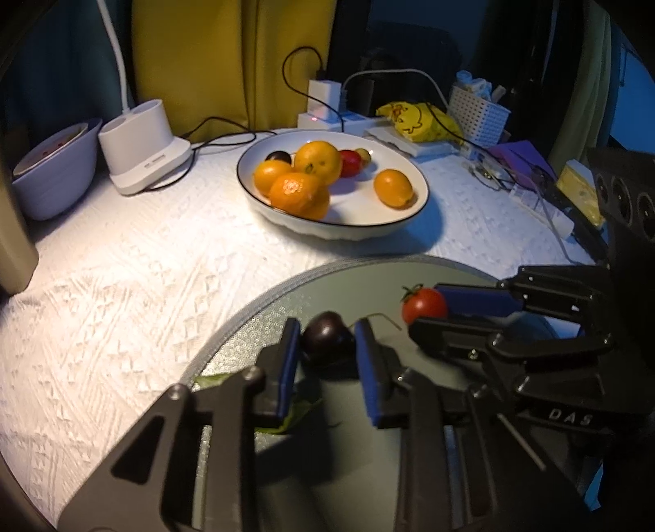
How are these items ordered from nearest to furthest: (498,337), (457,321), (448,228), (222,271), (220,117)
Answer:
(498,337) < (457,321) < (222,271) < (448,228) < (220,117)

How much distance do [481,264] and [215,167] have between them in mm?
293

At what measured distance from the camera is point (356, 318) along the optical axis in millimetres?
149

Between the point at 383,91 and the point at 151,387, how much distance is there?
1.457ft

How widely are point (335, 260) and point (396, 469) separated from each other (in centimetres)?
14.0

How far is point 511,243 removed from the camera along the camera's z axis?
0.742ft

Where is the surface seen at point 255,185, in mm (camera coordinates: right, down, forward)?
(-59, -66, 198)

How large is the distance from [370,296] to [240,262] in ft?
0.298

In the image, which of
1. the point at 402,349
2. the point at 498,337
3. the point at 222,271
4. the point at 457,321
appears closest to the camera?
the point at 498,337

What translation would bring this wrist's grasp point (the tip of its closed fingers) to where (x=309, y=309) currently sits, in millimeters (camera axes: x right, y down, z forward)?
(-10, -8, 18)

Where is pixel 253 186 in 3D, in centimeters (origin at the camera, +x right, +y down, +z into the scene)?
(-6.1, -6.5, 19.6)

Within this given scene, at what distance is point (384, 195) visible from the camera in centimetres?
21.3

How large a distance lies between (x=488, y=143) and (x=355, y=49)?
313mm

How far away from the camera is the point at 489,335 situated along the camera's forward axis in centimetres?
9.4

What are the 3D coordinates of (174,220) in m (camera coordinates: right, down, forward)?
(-0.132, -0.038, 0.186)

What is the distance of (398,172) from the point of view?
0.689 feet

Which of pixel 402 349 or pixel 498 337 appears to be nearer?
pixel 498 337

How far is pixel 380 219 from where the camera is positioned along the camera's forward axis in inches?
8.20

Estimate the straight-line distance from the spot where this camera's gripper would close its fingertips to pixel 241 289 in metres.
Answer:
0.062

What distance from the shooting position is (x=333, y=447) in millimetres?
98

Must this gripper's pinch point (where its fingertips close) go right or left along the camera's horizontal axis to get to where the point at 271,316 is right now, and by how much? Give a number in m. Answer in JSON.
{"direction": "left", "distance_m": 0.032}

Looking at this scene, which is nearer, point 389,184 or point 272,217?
point 272,217

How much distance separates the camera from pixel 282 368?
8.3 centimetres

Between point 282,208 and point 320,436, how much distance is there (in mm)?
139

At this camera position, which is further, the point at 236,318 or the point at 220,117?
the point at 220,117

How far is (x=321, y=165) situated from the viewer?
0.198 metres

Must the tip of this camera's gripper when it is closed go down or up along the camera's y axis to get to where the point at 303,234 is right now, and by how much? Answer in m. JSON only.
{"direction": "up", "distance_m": 0.059}
